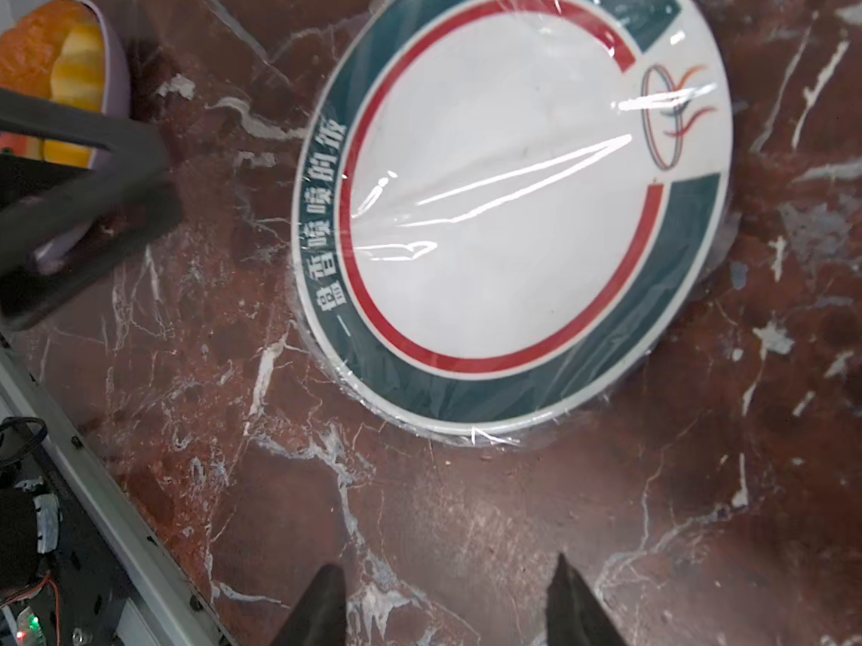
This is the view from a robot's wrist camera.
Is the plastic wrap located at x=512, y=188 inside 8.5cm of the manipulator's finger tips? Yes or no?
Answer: no
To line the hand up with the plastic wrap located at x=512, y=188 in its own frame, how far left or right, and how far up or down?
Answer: 2.6cm right and 3.3cm up
